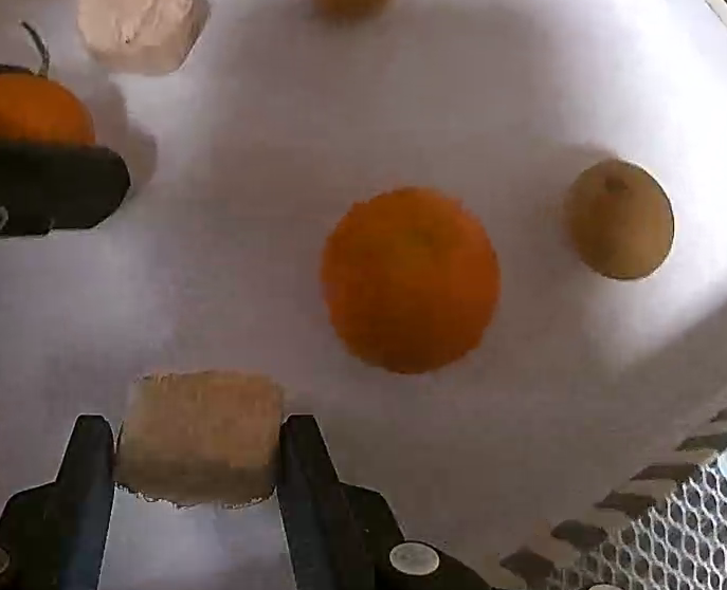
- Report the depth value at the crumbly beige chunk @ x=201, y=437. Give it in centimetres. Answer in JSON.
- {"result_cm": 11.2}
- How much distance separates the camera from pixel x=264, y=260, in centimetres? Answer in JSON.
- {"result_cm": 14.4}
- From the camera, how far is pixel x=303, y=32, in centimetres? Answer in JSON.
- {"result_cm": 15.5}
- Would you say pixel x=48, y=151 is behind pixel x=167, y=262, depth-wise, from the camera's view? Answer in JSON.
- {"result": false}
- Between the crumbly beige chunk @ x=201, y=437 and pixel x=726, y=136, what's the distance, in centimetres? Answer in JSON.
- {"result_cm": 15.2}
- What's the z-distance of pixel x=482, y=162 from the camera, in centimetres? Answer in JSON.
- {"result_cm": 15.1}
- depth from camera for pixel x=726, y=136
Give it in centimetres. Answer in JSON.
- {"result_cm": 15.5}
